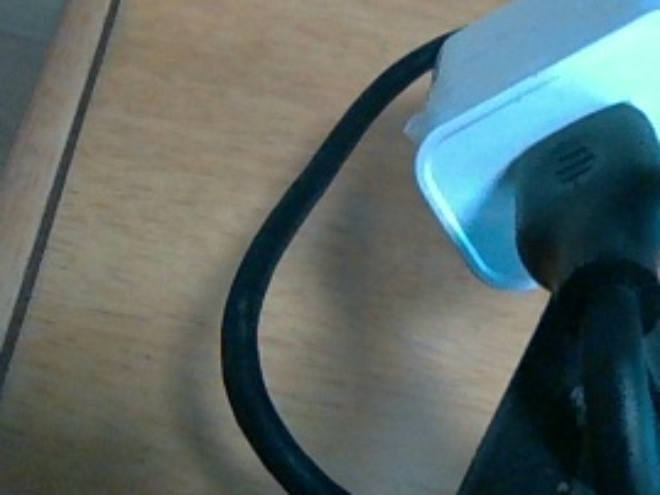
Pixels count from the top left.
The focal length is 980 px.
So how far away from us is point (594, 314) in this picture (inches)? 3.3
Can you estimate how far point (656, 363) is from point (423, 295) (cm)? 8.1
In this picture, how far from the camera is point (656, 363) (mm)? 81
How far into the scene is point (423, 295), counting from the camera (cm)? 16.1
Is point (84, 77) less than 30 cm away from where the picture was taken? yes
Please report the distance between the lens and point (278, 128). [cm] 17.4
